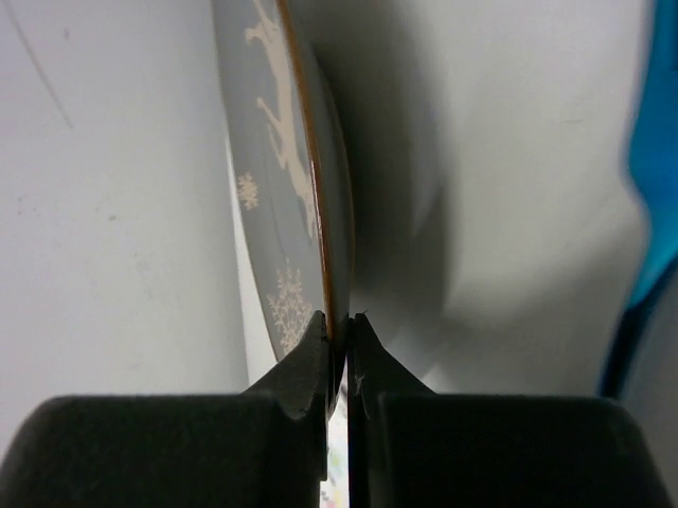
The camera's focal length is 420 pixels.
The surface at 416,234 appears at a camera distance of 13 centimetres.
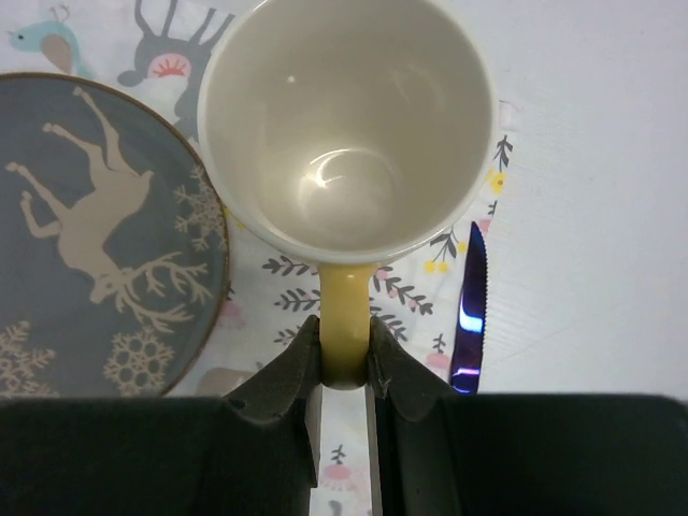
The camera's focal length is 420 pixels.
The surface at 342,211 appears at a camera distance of 15 centimetres.
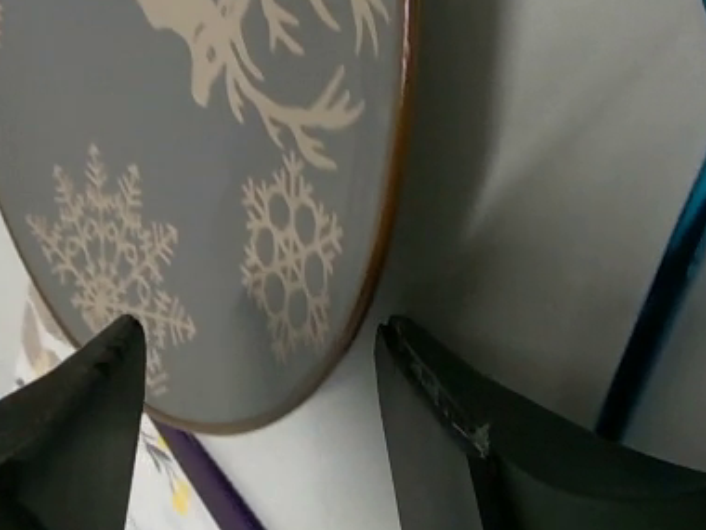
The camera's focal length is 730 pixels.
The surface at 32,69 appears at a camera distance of 22 centimetres.
